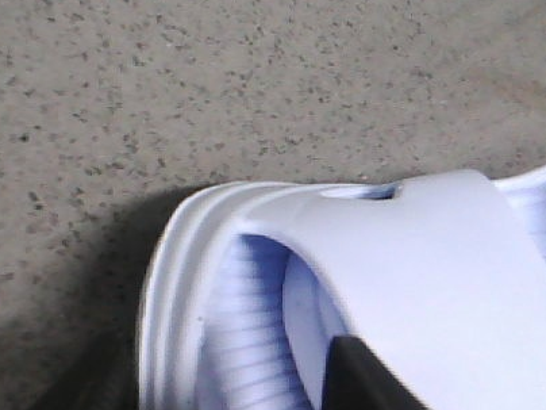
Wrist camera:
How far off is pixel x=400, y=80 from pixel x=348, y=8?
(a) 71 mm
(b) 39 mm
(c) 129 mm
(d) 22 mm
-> b
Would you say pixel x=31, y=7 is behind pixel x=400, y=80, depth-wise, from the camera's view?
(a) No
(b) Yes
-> a
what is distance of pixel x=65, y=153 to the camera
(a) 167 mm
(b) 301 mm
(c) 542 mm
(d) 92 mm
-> a
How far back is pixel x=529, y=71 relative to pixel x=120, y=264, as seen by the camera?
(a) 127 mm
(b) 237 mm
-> b
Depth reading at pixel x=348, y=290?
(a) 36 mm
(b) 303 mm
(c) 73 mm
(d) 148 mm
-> d
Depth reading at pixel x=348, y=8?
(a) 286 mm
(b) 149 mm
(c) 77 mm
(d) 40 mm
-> a
